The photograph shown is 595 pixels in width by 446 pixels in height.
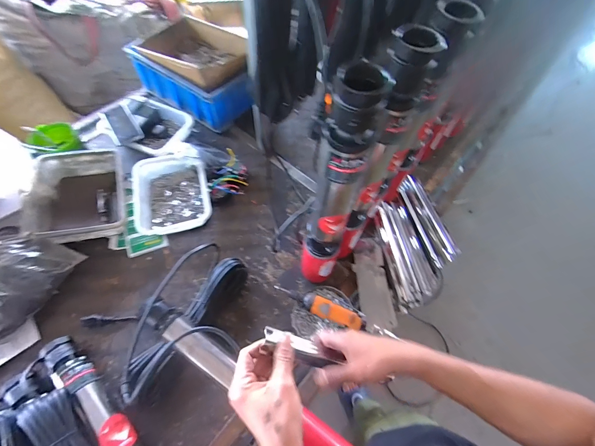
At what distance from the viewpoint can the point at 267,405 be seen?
0.318 metres

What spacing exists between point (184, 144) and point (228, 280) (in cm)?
45.7

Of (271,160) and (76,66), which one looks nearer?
(271,160)

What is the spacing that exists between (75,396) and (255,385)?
1.439 feet

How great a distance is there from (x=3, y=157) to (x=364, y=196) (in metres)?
1.020

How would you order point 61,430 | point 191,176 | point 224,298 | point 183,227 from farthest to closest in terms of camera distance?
point 191,176, point 183,227, point 224,298, point 61,430

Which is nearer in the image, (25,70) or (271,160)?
(271,160)

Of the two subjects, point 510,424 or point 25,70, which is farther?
point 25,70

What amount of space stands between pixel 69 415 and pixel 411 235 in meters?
0.841

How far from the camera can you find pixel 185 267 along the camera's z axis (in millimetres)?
720

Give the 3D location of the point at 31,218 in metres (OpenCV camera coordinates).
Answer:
(-0.654, -0.010, 0.691)

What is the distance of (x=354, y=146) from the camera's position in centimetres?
31.8

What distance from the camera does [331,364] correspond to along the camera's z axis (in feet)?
1.362

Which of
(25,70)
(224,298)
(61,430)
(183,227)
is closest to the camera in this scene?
(61,430)

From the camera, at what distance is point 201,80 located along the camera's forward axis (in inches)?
33.85

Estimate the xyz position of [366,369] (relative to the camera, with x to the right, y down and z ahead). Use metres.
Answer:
(0.092, 0.195, 0.374)

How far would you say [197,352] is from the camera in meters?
0.566

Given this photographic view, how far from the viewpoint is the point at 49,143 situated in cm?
87.2

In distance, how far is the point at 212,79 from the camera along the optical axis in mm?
864

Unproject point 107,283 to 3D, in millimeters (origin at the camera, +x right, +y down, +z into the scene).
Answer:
(-477, 153, 706)

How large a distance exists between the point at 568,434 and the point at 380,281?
0.408 metres

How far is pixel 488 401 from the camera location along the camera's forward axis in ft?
1.186

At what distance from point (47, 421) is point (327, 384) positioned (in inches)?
19.08
